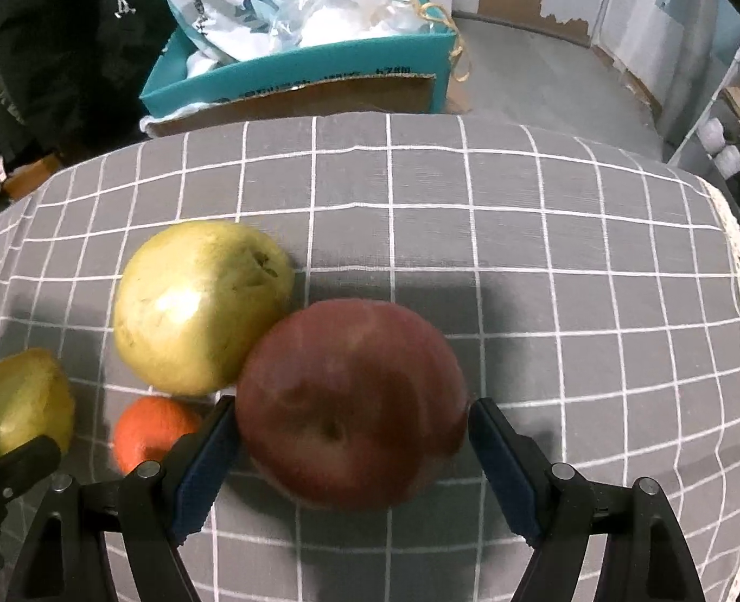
Operator: How far does the pear @ 198,306 lie from the point of view of this shot, in inches? Digits only.
Robot: 3.7
Operator: How far does the orange @ 152,433 lie from the point of view of this shot, in inches? Digits only.
Robot: 3.8
Operator: How far does the red apple @ 350,404 lie from the point of view of this shot, in inches? Digits only.
Robot: 3.2
